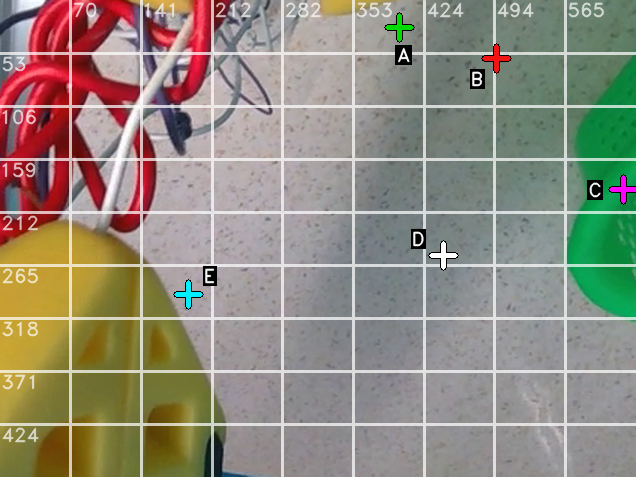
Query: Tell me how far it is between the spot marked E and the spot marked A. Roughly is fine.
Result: 247 mm
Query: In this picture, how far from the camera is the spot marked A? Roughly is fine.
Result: 312 mm
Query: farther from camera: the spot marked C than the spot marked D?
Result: No
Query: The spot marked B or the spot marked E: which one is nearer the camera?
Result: The spot marked B
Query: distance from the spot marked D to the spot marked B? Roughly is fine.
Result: 149 mm
